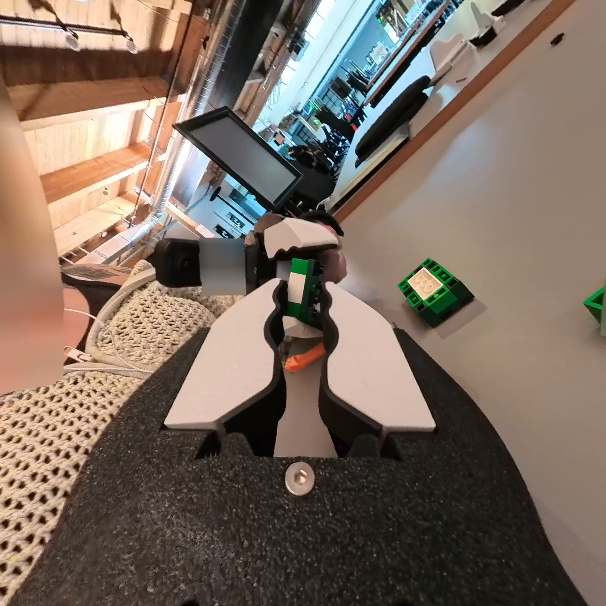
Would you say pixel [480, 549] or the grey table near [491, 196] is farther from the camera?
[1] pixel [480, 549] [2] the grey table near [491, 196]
[2] the grey table near [491, 196]
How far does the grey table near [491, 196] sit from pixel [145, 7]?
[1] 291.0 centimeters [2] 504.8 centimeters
[2] 504.8 centimeters
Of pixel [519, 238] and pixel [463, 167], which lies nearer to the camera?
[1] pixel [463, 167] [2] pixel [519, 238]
[2] pixel [519, 238]
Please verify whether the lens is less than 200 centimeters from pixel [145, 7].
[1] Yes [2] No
[2] No
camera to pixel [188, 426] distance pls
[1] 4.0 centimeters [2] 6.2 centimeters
[2] 6.2 centimeters
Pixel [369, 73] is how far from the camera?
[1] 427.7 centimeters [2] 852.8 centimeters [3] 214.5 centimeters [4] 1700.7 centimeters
[1] 427.7 centimeters
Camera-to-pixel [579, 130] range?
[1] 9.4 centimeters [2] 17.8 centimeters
[2] 17.8 centimeters
